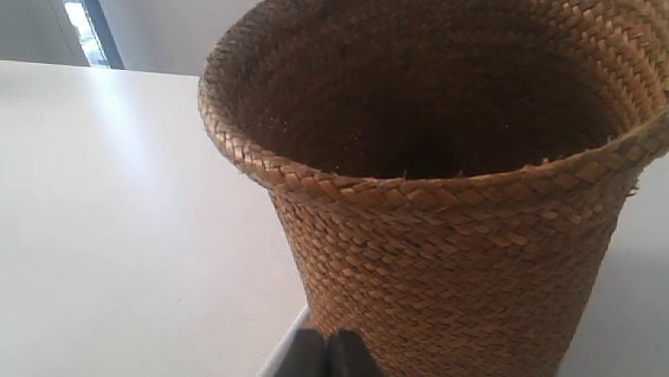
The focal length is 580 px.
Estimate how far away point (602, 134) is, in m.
0.364
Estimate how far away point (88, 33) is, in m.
1.449
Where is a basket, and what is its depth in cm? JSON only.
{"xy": [450, 187], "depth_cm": 21.5}
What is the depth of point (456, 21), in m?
0.422
